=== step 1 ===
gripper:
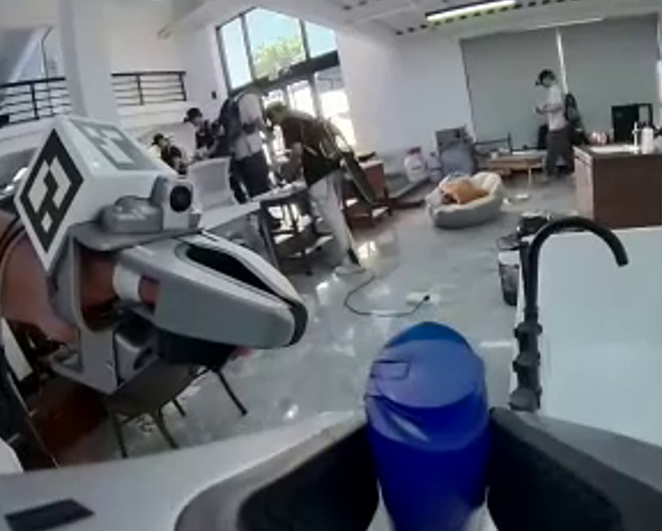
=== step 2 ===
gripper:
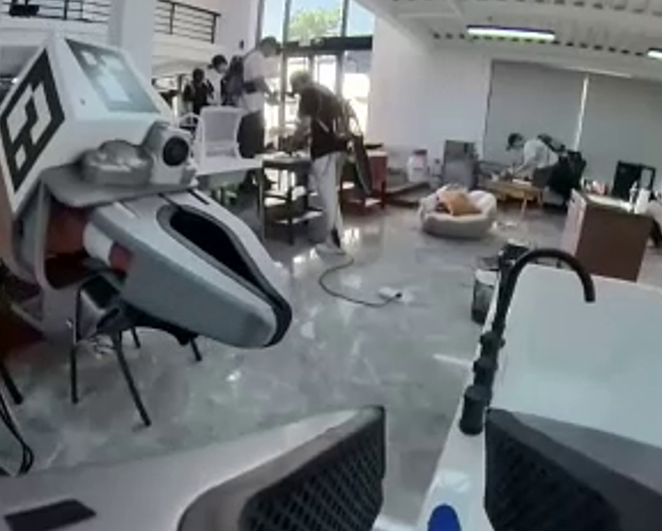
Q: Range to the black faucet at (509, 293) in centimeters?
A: about 73cm
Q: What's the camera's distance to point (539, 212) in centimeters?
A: about 478cm
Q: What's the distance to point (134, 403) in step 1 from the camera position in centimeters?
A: about 122cm
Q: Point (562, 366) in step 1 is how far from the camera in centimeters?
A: about 110cm
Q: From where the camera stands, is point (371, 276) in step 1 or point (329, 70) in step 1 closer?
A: point (371, 276) in step 1
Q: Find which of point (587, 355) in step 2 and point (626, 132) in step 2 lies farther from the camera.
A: point (626, 132) in step 2
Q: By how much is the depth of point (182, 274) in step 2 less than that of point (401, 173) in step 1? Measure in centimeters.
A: 538cm
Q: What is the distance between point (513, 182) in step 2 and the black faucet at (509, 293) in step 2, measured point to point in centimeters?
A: about 495cm
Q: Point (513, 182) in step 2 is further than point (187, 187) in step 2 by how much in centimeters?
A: about 457cm
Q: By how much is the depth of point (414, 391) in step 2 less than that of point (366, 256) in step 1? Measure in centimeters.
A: 182cm
